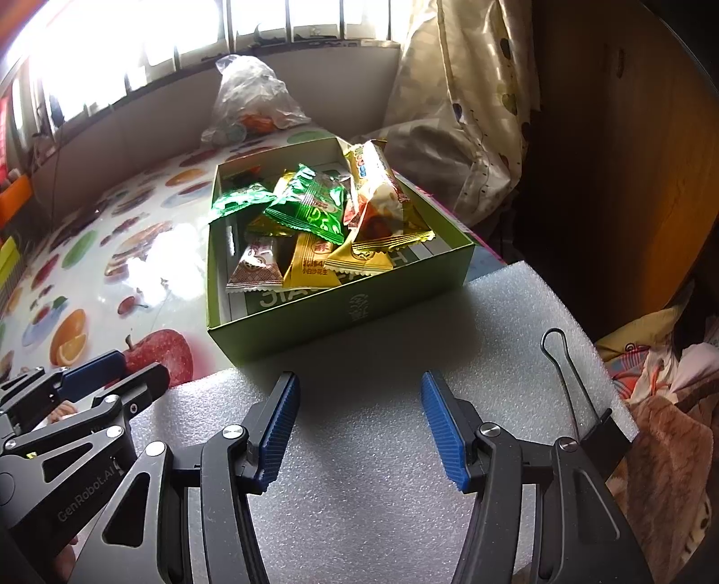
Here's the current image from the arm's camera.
From the viewpoint of this photo, the surface at (227, 220) is 20.3 cm away.
Along the optical axis, the surface at (191, 142) lies beyond the surface at (447, 355) by 36.8 cm.
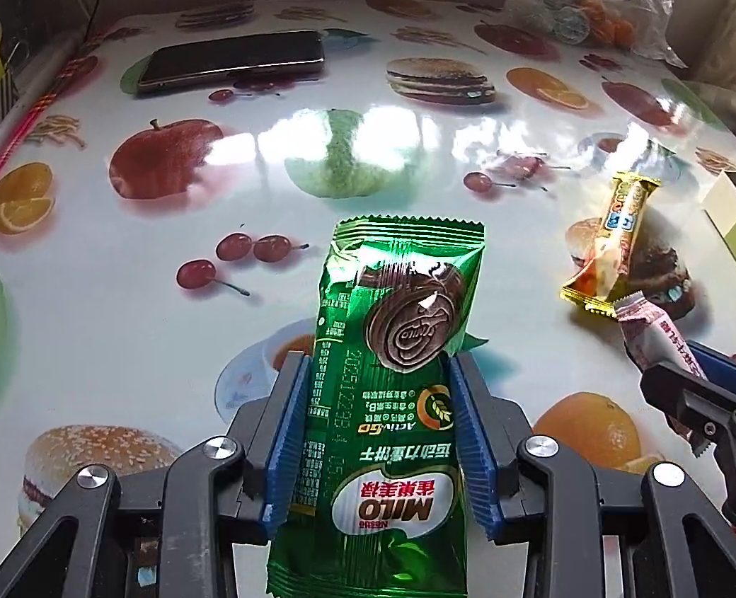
From the viewpoint of this photo, the surface at (616, 375) is 19.3 cm away.
Along the optical axis, the surface at (16, 274) lies beyond the surface at (349, 592) by 10.5 cm.
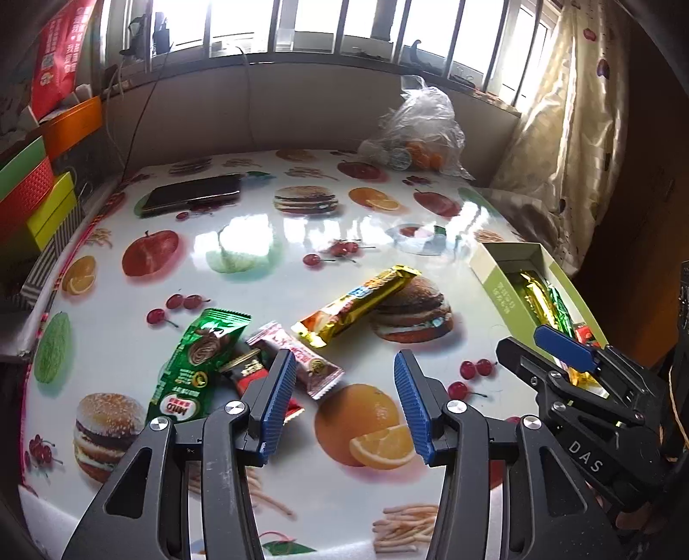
From the viewpoint of this photo, the surface at (488, 250) is 30.2 cm away.
Along the optical axis, the surface at (237, 203) lies beyond the surface at (467, 429) by 27.9 cm.
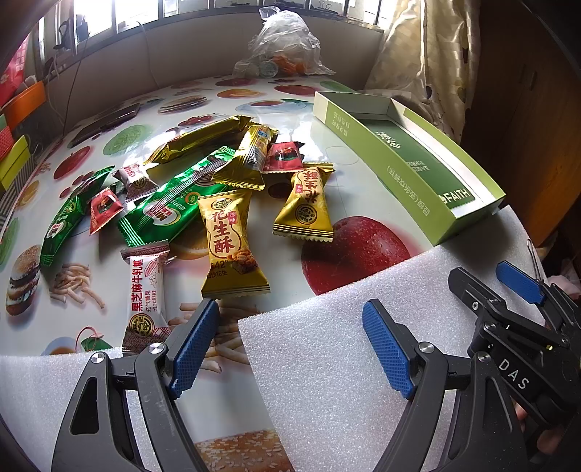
From the viewpoint of this photo, the surface at (329, 85) is 41.3 cm away.
Along the optical axis, the surface at (236, 118) lies beyond the surface at (142, 186) by 6.2 cm.
